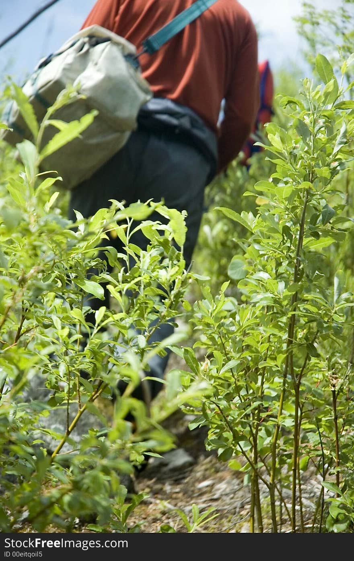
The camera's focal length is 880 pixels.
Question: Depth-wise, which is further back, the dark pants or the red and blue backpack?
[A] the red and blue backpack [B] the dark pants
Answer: A

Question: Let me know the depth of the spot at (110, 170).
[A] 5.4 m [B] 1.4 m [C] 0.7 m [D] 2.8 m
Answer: D

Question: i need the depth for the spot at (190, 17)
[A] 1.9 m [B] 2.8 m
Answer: B

